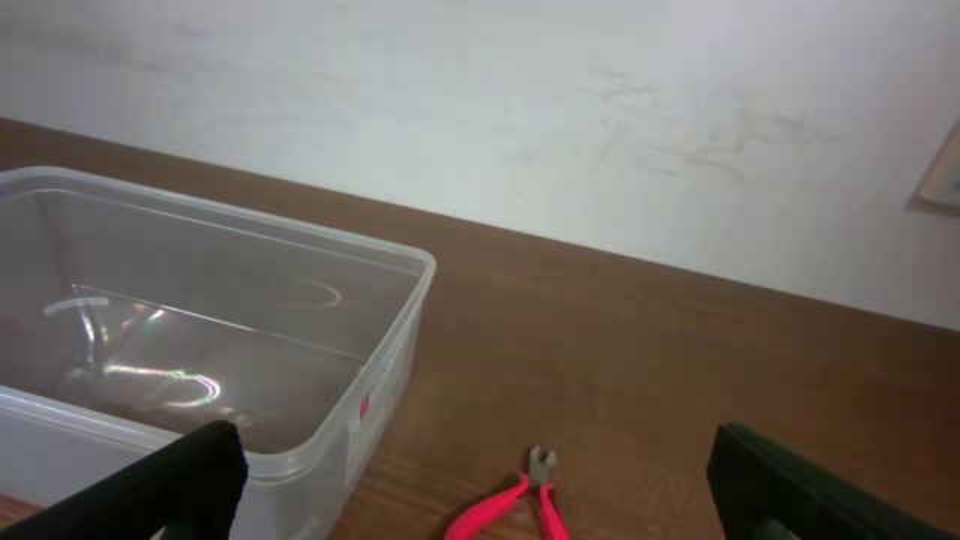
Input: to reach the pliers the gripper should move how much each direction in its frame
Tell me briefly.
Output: You'd move 0.008 m right, 0.168 m down and 0.123 m forward.
